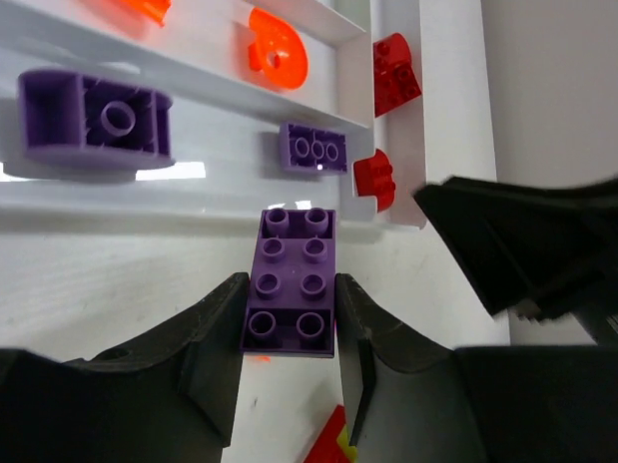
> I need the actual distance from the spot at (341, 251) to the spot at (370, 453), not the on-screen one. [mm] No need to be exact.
268 mm
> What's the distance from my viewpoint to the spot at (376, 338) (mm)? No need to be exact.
83 mm
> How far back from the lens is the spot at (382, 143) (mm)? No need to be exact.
393 mm
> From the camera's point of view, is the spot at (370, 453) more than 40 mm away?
yes
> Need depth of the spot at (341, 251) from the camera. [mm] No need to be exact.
342 mm
